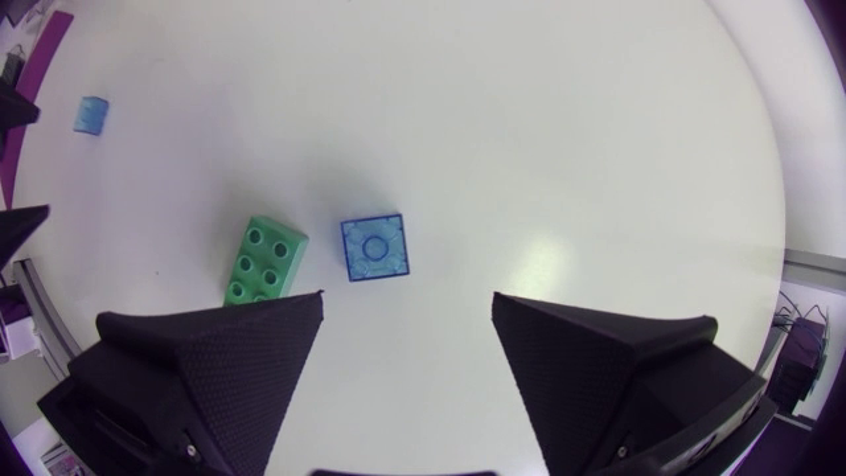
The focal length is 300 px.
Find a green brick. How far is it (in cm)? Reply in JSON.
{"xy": [271, 250], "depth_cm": 14.0}
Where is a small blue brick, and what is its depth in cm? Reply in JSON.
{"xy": [374, 236], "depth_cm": 14.7}
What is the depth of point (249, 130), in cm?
15.6
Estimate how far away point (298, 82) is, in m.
0.157
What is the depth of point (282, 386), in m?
0.080
